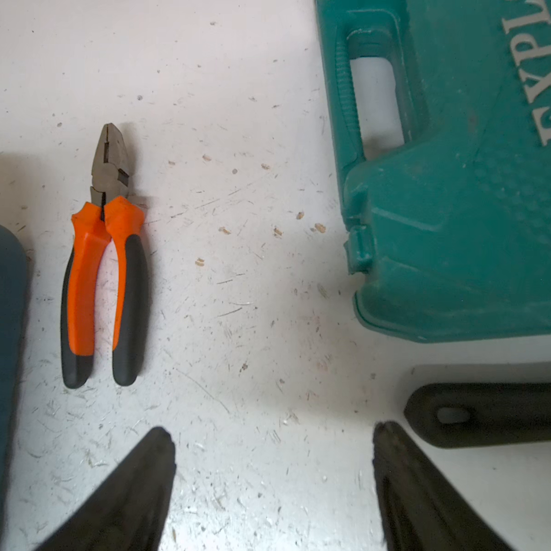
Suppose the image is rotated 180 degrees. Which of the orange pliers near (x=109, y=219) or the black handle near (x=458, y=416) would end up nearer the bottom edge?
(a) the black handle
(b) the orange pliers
b
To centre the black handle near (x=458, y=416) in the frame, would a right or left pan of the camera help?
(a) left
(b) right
b
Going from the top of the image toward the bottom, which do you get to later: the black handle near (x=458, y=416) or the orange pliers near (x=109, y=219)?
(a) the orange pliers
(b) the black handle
b
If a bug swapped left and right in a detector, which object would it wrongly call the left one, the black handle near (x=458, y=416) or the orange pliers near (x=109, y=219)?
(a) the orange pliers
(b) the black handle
b
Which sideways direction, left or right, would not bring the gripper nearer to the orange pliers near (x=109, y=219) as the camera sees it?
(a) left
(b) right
b
